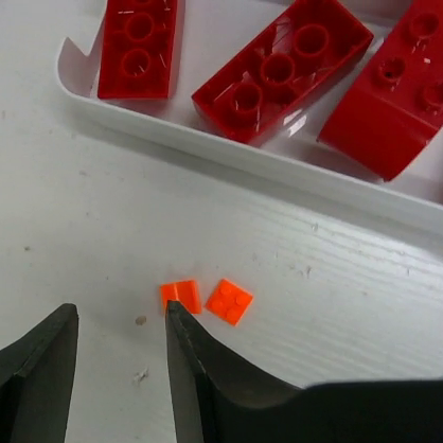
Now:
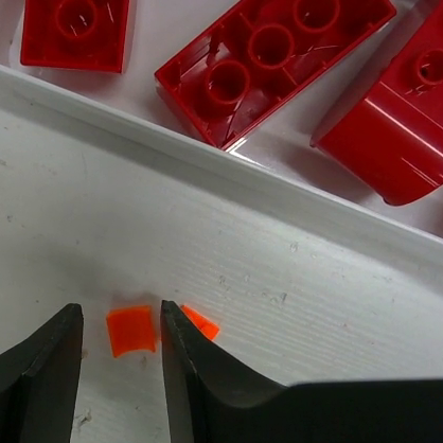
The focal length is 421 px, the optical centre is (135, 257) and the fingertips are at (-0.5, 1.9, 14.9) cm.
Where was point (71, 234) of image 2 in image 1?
[134, 224]
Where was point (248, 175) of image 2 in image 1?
[266, 166]
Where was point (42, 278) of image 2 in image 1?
[112, 259]
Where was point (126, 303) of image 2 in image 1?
[177, 278]
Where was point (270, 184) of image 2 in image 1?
[287, 174]
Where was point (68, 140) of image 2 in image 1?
[132, 154]
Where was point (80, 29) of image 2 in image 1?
[138, 72]
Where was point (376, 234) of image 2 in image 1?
[387, 214]
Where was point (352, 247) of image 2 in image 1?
[366, 226]
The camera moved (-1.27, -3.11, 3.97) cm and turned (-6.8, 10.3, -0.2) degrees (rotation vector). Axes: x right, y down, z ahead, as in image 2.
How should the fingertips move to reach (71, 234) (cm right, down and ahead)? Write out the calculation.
Same point in image 1: (134, 224)
Lens distortion: small
Corrected for the turn = (134, 224) rotated by (6.8, -10.3, 0.2) degrees = (57, 172)
Shift in y = 172 - 234 = -62 px
Pixels from centre = 172 - 257 = -85 px
Depth = (focal length · move down - pixels from centre · move ahead) / shift = (421 · (-3.11) - (-85) · 3.97) / (-62) = (-1309.31 - (-337.45)) / (-62) = -971.86 / (-62) = 15.7 cm
Right of the camera = (x - centre x) · depth / focal length = (71 - 135) · 15.7 / 421 = -2.4 cm
Down from the camera = (y - centre y) · depth / focal length = (234 - 257) · 15.7 / 421 = -0.9 cm
Offset = (right, down, depth) - fingertips = (-2.4, -0.9, 15.7) - (-0.5, 1.9, 14.9) = (-1.9, -2.8, 0.8) cm
Between the fingers? no
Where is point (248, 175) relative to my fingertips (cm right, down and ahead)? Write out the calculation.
Same point in image 1: (266, 166)
Lens distortion: small
Corrected for the turn = (266, 166) rotated by (6.8, -10.3, 0.2) degrees = (190, 117)
Shift in x = 190 - 248 = -58 px
Pixels from centre = 190 - 135 = 55 px
Depth = (focal length · move right - pixels from centre · move ahead) / shift = (421 · (-1.27) - 55 · 3.97) / (-58) = (-534.67 - 218.35) / (-58) = -753.02 / (-58) = 13.0 cm
Right of the camera = (x - centre x) · depth / focal length = (248 - 135) · 13.0 / 421 = 3.5 cm
Down from the camera = (y - centre y) · depth / focal length = (175 - 257) · 13.0 / 421 = -2.5 cm
Offset = (right, down, depth) - fingertips = (3.5, -2.5, 13.0) - (-0.5, 1.9, 14.9) = (4.0, -4.4, -1.9) cm
Between the fingers? no
